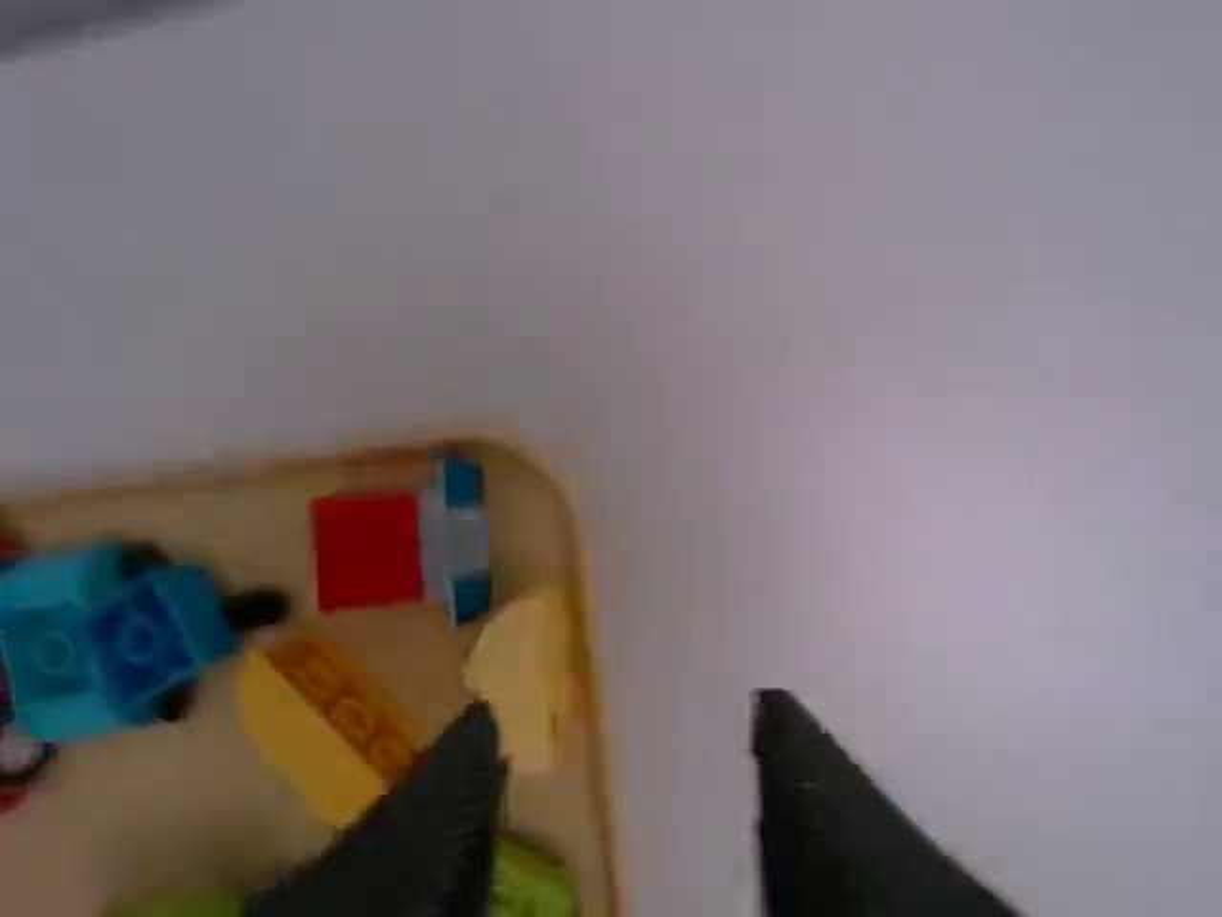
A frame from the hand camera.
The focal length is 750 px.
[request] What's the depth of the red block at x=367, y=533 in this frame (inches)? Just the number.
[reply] 8
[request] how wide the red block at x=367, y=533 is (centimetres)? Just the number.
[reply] 3
